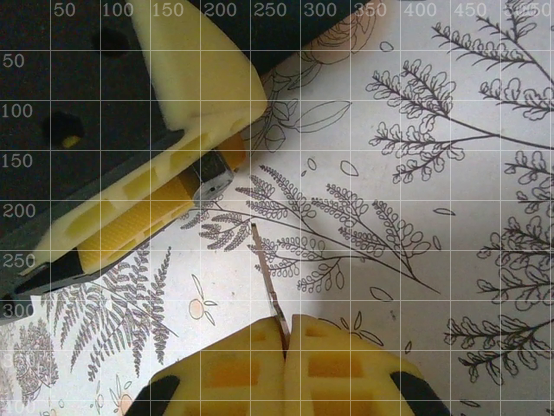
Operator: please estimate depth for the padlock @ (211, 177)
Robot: 3 in
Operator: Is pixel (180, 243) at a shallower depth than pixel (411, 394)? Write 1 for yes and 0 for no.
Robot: 0
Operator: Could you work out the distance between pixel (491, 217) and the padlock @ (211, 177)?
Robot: 3 in
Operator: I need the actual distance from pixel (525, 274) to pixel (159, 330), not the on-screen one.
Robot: 5 in
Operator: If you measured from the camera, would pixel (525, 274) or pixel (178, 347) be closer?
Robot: pixel (525, 274)
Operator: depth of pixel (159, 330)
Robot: 6 in
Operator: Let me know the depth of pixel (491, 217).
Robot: 3 in
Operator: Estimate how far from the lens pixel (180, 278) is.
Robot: 6 in
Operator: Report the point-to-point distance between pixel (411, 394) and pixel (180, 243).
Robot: 4 in
